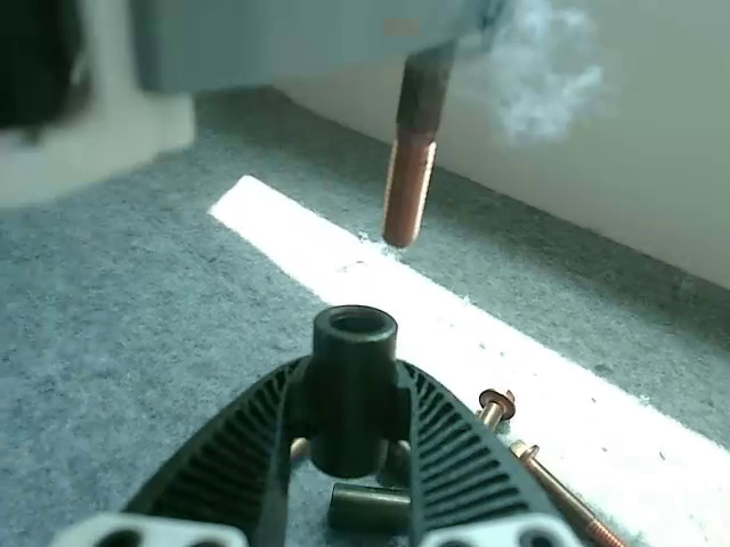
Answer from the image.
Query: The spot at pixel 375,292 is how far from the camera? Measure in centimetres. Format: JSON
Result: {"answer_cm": 36.4}
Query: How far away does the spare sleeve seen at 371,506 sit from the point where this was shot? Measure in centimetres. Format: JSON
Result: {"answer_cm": 21.7}
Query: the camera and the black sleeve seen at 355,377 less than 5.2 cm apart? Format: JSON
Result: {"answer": false}
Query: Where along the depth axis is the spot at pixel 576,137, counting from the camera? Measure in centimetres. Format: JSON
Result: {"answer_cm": 45.9}
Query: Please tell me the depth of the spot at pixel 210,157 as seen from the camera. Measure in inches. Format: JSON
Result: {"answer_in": 20.6}
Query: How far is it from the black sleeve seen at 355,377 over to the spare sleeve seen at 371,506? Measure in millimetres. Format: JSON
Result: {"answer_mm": 137}
